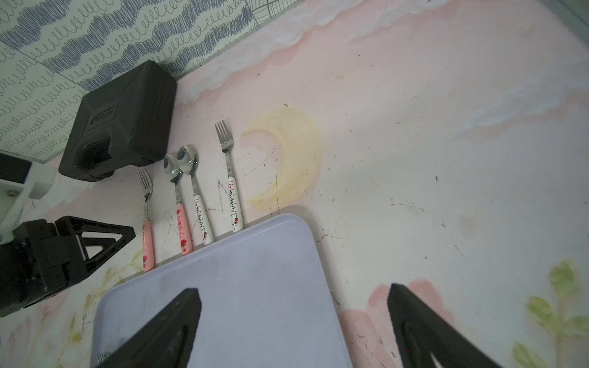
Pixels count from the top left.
1. Should the end effector go left or right so it's aligned with the fork seen at [225, 139]?
Left.
2. How far is the black case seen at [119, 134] laterally from where the fingertips are in inches?
12.1 in left.
3. In this picture, how far from the camera is the fork seen at [225, 139] in inches?
14.0 in.
